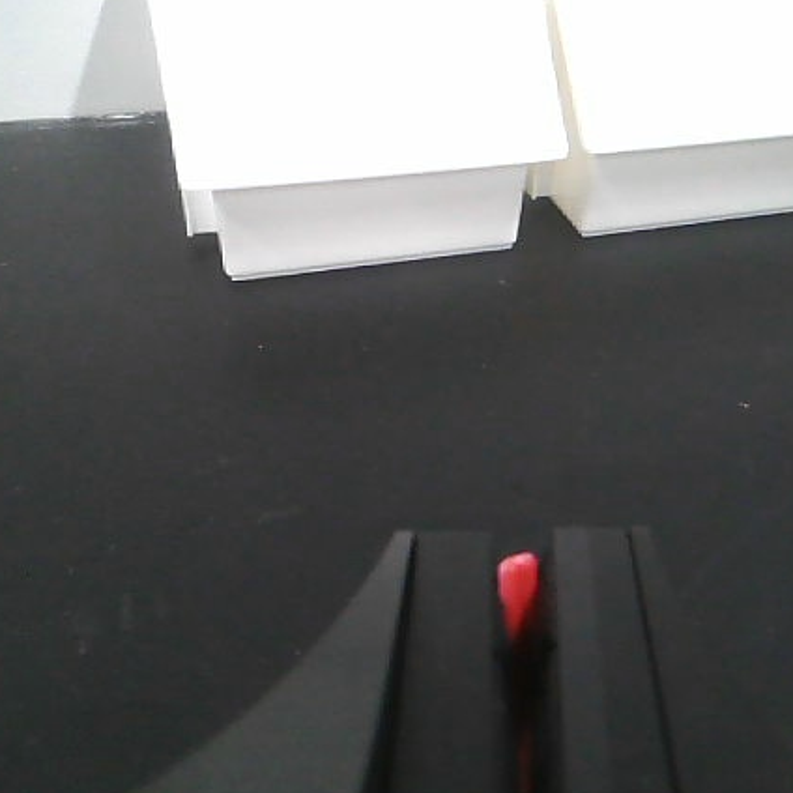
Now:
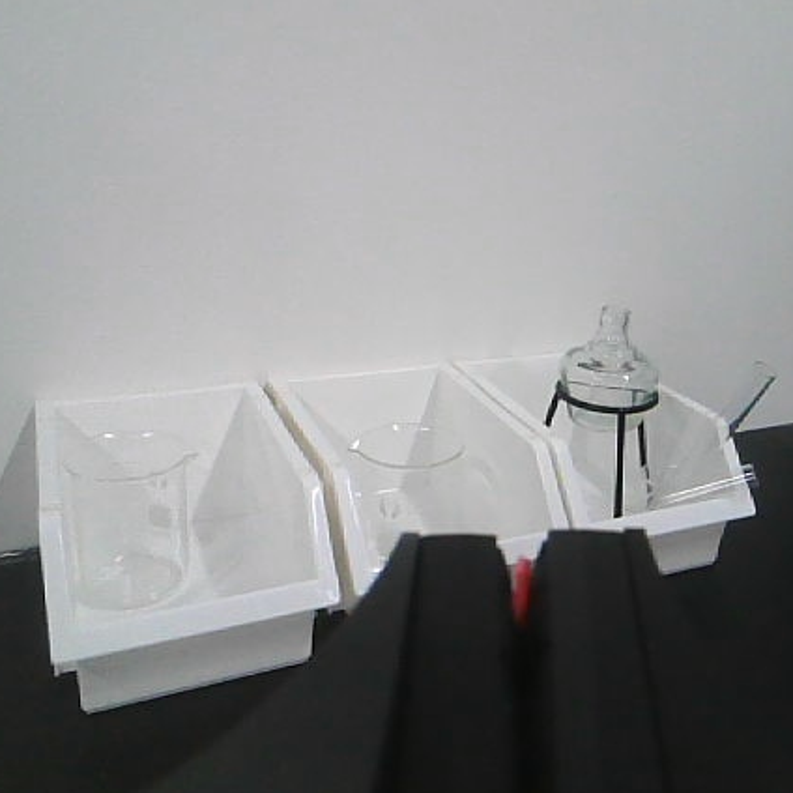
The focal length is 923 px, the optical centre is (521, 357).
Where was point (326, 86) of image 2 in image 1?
out of view
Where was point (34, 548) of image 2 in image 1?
[153, 109]
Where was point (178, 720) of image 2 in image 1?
[350, 297]
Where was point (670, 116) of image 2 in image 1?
out of view
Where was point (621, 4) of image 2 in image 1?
out of view
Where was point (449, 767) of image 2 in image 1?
on the gripper
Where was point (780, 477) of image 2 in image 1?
out of view
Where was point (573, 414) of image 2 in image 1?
out of view
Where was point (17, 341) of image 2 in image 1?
out of view
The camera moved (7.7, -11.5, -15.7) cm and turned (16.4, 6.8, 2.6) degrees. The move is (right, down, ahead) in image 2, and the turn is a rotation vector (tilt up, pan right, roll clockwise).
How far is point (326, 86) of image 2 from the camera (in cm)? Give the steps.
Same point in image 1: out of view, so can't triangulate
Depth ≈ 67.7 cm
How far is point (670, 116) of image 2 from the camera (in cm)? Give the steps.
Same point in image 1: out of view, so can't triangulate
Depth ≈ 82.4 cm
